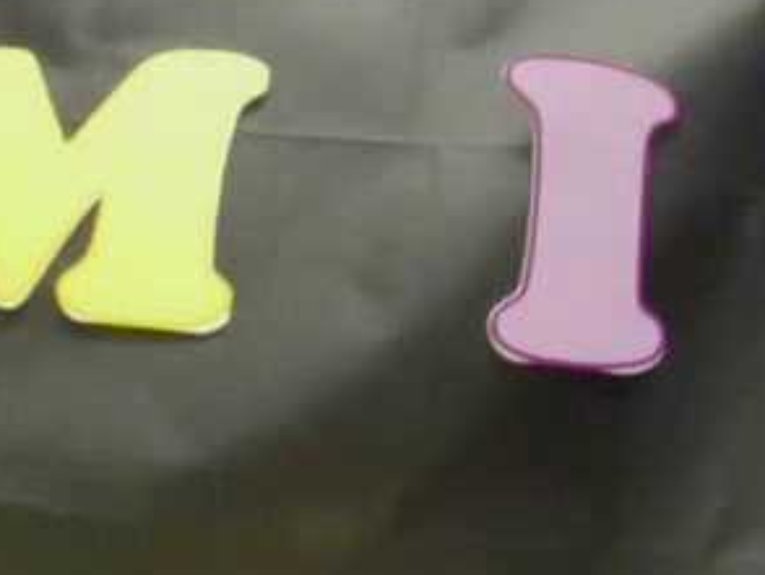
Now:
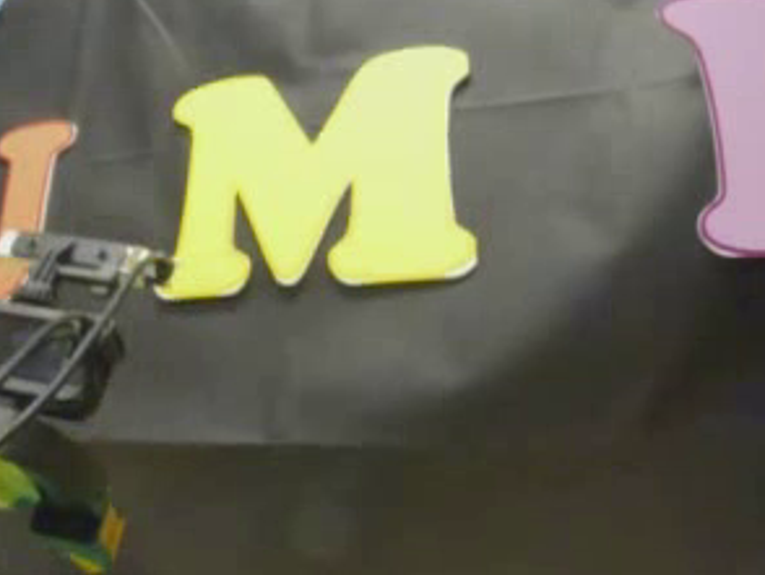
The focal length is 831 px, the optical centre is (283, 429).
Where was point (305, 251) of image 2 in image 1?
[32, 270]
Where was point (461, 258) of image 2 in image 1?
[211, 311]
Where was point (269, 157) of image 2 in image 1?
[13, 149]
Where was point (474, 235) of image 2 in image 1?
[231, 286]
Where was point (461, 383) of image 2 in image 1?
[187, 458]
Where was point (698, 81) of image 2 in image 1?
[527, 155]
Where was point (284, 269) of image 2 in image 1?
[5, 288]
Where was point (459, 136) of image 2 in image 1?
[237, 165]
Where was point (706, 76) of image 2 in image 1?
[538, 151]
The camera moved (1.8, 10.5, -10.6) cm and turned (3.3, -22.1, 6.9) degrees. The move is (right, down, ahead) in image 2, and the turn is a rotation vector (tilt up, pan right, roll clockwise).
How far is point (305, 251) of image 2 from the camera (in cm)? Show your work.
In image 1: (32, 270)
Lens distortion: too large to triangulate
Depth: about 83.2 cm
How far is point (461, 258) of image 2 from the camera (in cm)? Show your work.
In image 1: (211, 311)
Lens distortion: too large to triangulate
Depth: about 76.0 cm
